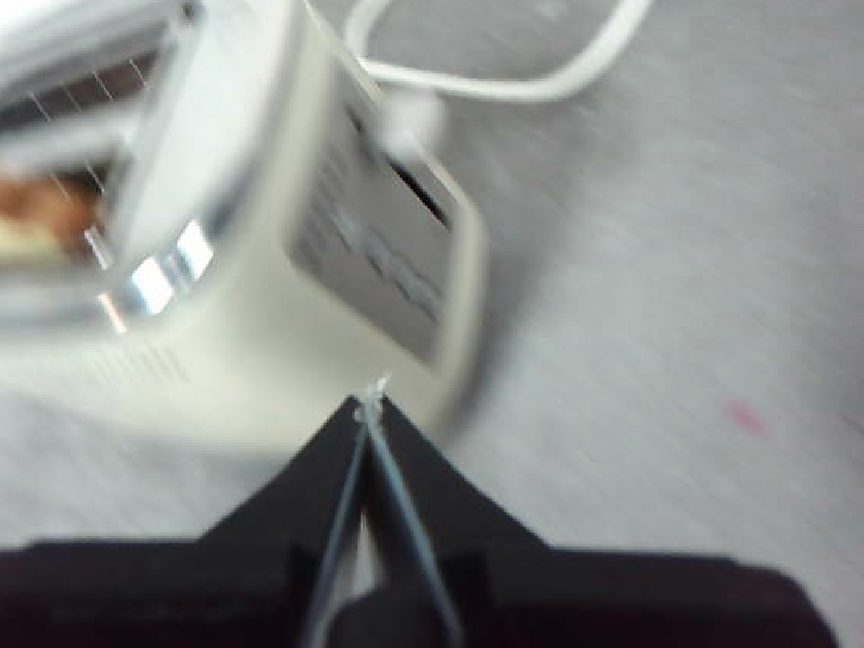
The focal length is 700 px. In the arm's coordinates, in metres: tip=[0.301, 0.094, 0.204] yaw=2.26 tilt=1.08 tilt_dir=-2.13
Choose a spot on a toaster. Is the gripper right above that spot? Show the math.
Toaster: pixel (269, 264)
Going straight down, the gripper lands at: (628, 597)
Gap right in the image ~ -0.058 m
Gap up in the image ~ 0.074 m
Image right, in the arm's axes = (cos(yaw), sin(yaw)) = (cos(2.26), sin(2.26)) = (-0.636, 0.772)
Image up, in the arm's axes = (-sin(yaw), cos(yaw)) = (-0.772, -0.636)
Move = gap right * image right + gap up * image up = -0.058 * (-0.636, 0.772) + 0.074 * (-0.772, -0.636) = (-0.020, -0.092) m
New position = tip + move = (0.301, 0.094) + (-0.020, -0.092) = (0.281, 0.002) m
Length of the move = sqrt((-0.020)**2 + (-0.092)**2) = 0.094 m
Lined up (within 0.02 m)? 0.094 >= 0.02, so no
